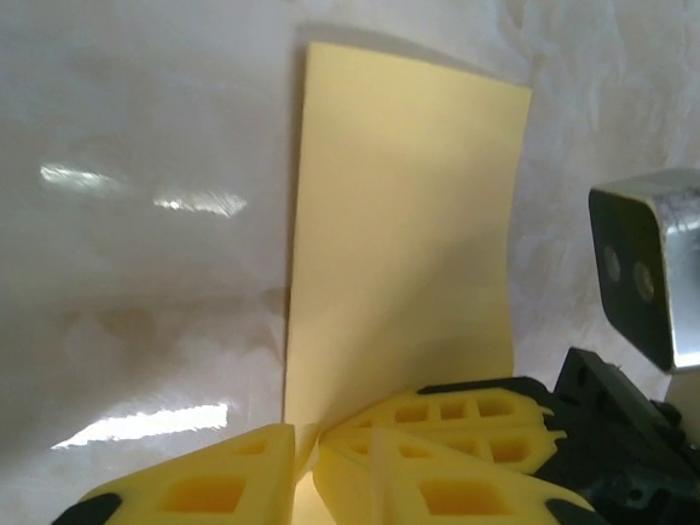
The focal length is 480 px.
What depth would a depth sensor at the camera report for pixel x=632, y=355? Roughly is fine.
0.30m
Is pixel x=325, y=371 nearer to the camera than pixel x=686, y=508, or the other way round?
Pixel x=686, y=508
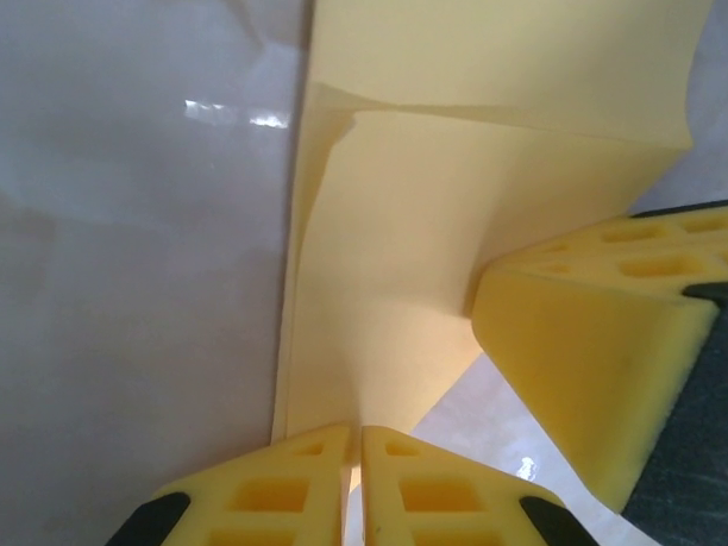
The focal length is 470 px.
What depth would a depth sensor at the camera report for pixel x=257, y=488? Roughly is fine.
0.07m
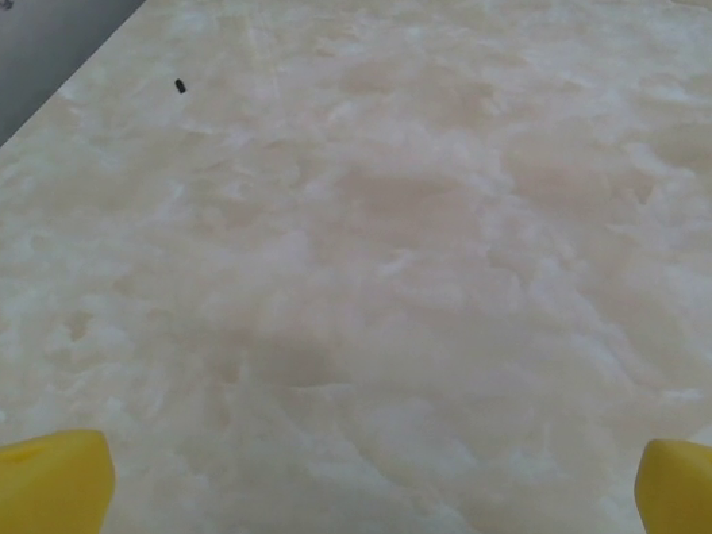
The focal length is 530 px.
What depth would a depth sensor at the camera report for pixel x=166, y=133? Roughly is fine.
0.29m
